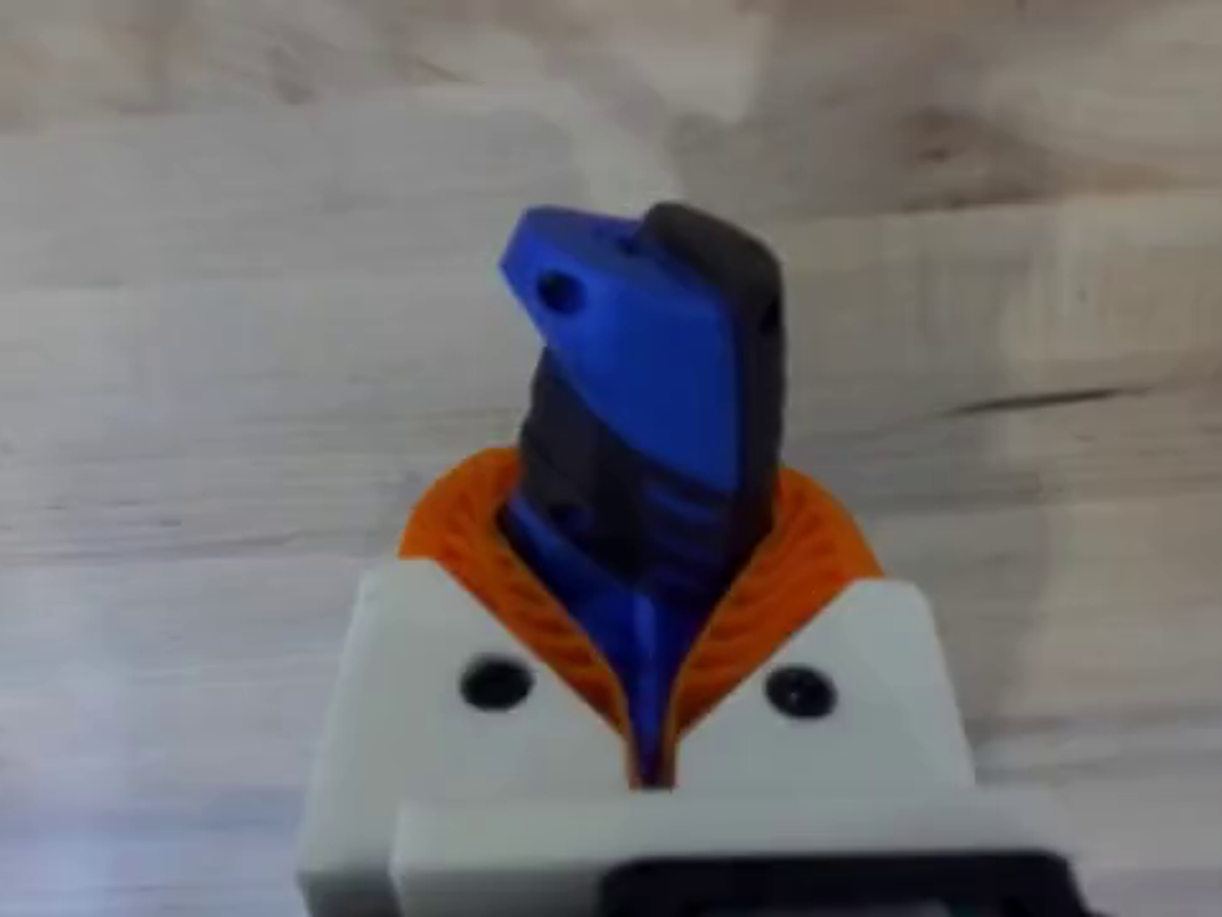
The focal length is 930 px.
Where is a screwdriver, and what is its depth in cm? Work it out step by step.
Position in the image: (647, 383)
Edge pixels: (510, 496), (774, 494)
Span in the image = √((774 − 510)² + (496 − 494)²) = 264 px
Physical span ≈ 5.0 cm
Distance = focal length × physical span ÷ span in the image = 930 × 5.0 ÷ 264 = 17.6 cm
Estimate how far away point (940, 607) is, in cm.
30.2
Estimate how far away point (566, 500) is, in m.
0.17
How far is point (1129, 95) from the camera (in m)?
0.25
